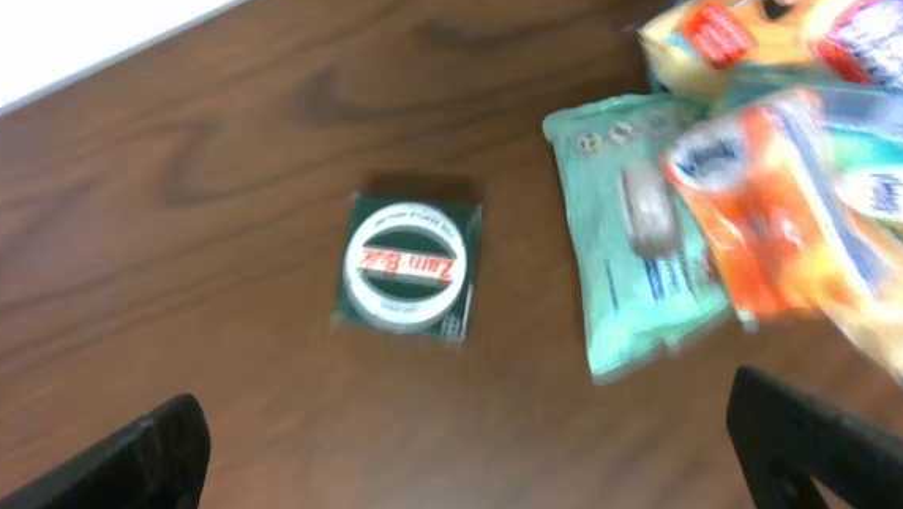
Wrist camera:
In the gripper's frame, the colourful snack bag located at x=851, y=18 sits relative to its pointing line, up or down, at 2.6 inches up.
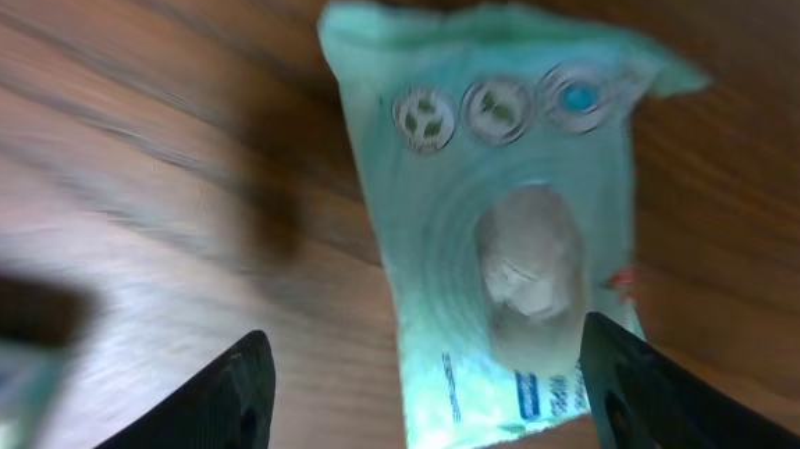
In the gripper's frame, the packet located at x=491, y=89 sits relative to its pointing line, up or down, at 1.9 inches up.
